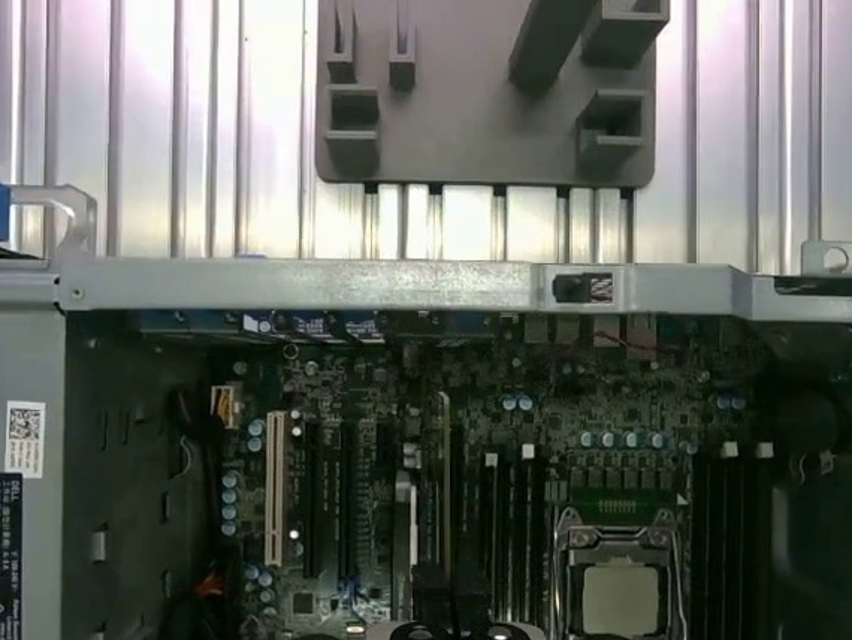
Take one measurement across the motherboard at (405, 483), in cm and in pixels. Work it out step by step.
Actual size ≈ 27.1 cm
Opposite edges: (221, 483), (690, 485)
Size in pixels = √((690 - 221)² + (485 - 483)²) = 469 px
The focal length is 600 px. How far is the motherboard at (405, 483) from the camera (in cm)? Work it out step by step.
Depth = focal length · actual size / size in pixels = 600 · 27.1 / 469 = 34.7 cm
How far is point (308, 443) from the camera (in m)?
0.338
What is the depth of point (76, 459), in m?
0.207
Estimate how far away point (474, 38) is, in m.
0.359
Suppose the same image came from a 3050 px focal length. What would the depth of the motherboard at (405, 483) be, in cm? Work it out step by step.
Depth = focal length · actual size / size in pixels = 3050 · 27.1 / 469 = 176.2 cm
